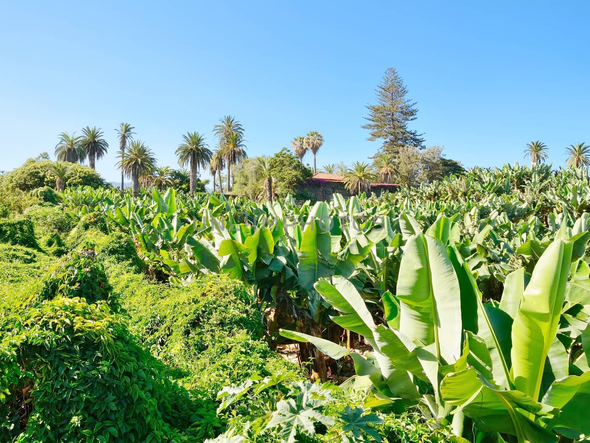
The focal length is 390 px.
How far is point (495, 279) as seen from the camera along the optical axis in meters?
6.53

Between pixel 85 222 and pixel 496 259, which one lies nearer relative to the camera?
pixel 496 259

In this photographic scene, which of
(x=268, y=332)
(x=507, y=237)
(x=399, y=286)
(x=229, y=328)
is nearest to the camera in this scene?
(x=399, y=286)

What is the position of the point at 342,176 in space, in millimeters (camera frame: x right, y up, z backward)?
(6469, 6114, -52556)

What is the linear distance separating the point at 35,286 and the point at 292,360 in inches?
133

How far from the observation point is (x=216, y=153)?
192 ft

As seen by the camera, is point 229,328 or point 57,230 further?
point 57,230

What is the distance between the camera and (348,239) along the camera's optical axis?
19.4ft

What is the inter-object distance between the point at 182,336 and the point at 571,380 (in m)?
3.64

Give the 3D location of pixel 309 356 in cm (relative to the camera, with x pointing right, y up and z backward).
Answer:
(20, -183, -526)

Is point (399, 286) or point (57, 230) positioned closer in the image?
point (399, 286)

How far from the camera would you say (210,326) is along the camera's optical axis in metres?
4.46

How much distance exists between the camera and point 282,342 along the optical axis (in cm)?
625

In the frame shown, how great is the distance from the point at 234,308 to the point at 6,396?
280 cm

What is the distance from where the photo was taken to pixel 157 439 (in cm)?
231

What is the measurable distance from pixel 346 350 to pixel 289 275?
2784 mm

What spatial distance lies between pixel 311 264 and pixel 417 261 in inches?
105

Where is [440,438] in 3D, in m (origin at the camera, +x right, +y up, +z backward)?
(0.85, -1.26, -2.27)

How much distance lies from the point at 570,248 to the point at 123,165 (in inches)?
1891

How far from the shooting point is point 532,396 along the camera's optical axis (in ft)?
6.95

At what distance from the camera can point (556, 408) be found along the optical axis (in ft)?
6.34

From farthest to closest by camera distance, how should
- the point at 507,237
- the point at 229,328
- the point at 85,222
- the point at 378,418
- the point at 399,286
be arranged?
the point at 85,222
the point at 507,237
the point at 229,328
the point at 399,286
the point at 378,418

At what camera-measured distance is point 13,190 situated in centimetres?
3366
